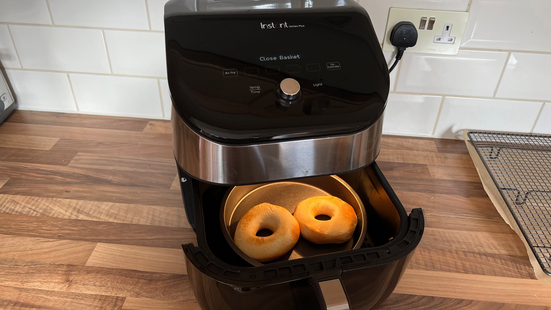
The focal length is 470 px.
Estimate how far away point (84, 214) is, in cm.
79.3
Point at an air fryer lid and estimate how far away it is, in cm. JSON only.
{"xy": [266, 57], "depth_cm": 63.5}
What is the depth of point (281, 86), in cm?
60.0
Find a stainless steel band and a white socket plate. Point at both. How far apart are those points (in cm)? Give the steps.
Stainless steel band: pixel (272, 155), depth ≈ 58.2 cm
White socket plate: pixel (425, 33), depth ≈ 93.0 cm
Offset in the image plane ≈ 38.2 cm
Depth offset = 93.0 − 58.2 = 34.8 cm
Distance = √(offset in the image plane² + depth offset²) = √(38.2² + 34.8²) = 51.7 cm
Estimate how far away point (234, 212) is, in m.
0.71
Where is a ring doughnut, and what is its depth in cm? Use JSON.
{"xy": [270, 223], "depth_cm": 65.3}
